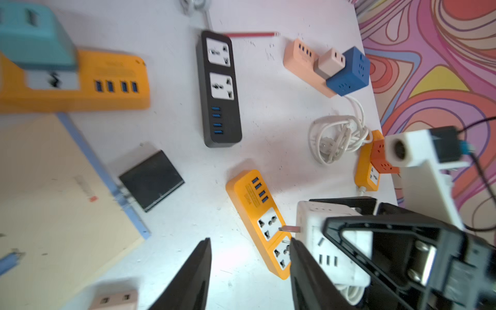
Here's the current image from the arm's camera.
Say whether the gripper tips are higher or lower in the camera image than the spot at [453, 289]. higher
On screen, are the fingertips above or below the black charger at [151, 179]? below
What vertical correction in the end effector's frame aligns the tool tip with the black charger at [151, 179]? down 2.5 centimeters
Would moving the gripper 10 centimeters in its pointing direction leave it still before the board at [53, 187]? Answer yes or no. no
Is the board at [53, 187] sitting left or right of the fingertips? left
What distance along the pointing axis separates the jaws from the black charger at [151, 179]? ~9.8 centimeters
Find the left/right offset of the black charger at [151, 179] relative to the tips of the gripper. left 10.9 centimeters
